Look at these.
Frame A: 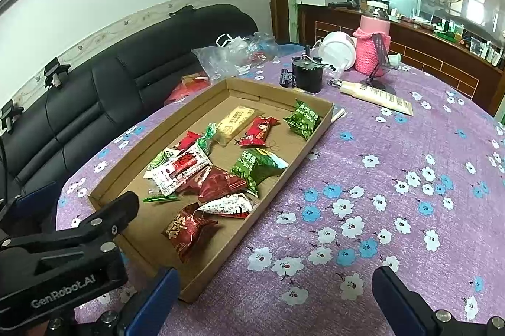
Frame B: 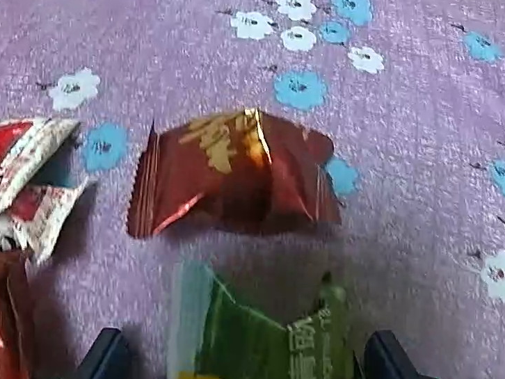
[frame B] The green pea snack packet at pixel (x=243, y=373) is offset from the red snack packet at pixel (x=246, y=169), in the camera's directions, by 0.1 centimetres to the left, 4.9 centimetres down and 2.7 centimetres back.
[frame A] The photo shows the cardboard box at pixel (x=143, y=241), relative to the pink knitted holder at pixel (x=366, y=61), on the left.
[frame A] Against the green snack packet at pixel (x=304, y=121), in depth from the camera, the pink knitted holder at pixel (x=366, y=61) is farther.
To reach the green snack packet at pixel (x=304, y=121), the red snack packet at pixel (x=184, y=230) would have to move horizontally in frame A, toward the right.
